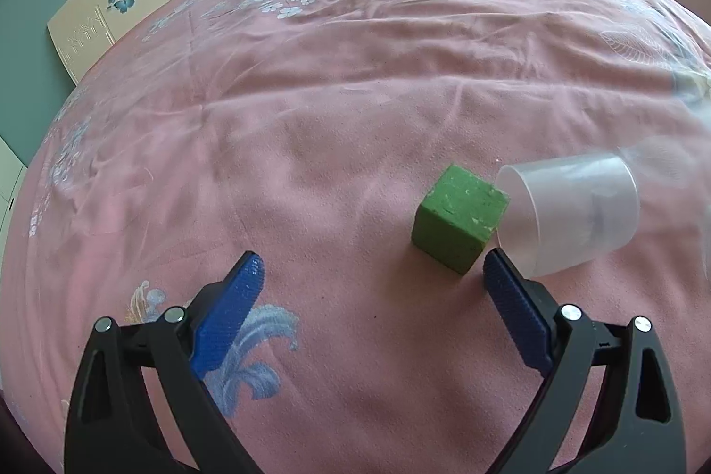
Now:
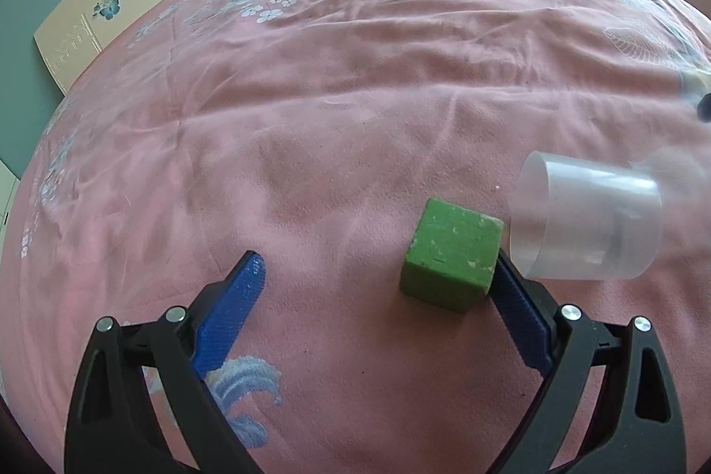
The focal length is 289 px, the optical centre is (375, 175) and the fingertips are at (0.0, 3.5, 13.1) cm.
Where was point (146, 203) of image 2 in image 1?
[170, 176]
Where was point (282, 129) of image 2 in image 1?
[306, 110]
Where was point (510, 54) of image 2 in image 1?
[512, 52]
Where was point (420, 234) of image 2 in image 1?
[436, 188]
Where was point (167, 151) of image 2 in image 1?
[191, 131]
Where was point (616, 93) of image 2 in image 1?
[609, 88]
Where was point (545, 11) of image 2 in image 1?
[546, 15]
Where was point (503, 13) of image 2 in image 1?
[508, 16]
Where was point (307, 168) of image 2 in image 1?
[329, 141]
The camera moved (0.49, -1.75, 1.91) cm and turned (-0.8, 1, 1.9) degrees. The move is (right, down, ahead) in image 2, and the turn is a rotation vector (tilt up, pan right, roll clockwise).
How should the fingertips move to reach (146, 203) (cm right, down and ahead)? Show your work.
Same point in image 1: (170, 176)
Lens distortion: too large to triangulate
Depth ~ 16.3 cm
Right of the camera ~ -16.9 cm
Down from the camera ~ 2.1 cm
Offset = (right, down, depth) - fingertips = (-16.9, 2.1, 16.3) - (0.0, 3.5, 13.1) = (-16.9, -1.4, 3.2) cm
Between the fingers? no
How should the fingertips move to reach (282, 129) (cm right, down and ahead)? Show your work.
Same point in image 1: (306, 110)
Lens distortion: small
Without the rotation = (306, 110) rotated by (0.8, -1, -1.9) degrees = (298, 108)
Shift in y = 108 - 129 = -21 px
Pixels from centre = 108 - 175 = -67 px
Depth = (focal length * move down - pixels from centre * move ahead) / shift = (289 * (-1.75) - (-67) * 1.91) / (-21) = (-505.75 - (-127.97)) / (-21) = -377.78 / (-21) = 18.0 cm
Right of the camera ~ -6.1 cm
Down from the camera ~ -3.0 cm
Offset = (right, down, depth) - fingertips = (-6.1, -3.0, 18.0) - (0.0, 3.5, 13.1) = (-6.1, -6.5, 4.9) cm
Between the fingers? no
